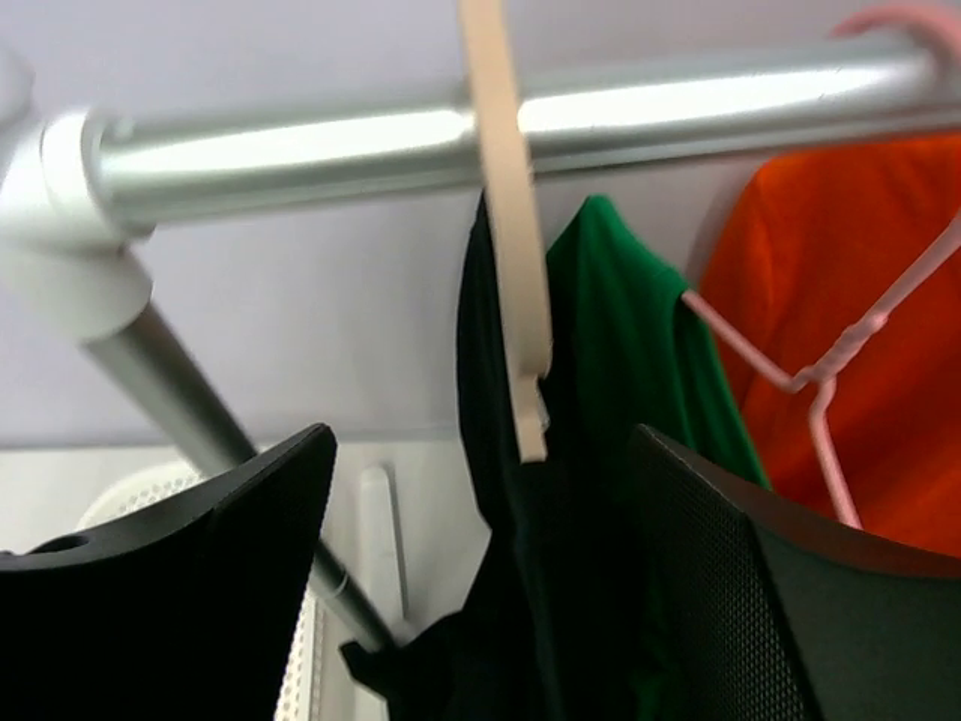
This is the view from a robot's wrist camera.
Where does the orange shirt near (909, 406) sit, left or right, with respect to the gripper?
It's right for the orange shirt near (909, 406).
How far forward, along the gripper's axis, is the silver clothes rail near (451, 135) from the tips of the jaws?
0.6 in or so.
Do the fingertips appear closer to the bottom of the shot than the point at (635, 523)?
No.
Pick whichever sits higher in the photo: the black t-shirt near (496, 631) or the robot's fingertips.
The robot's fingertips are higher in the photo.
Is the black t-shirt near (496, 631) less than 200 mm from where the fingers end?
no
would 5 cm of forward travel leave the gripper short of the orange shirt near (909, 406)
yes
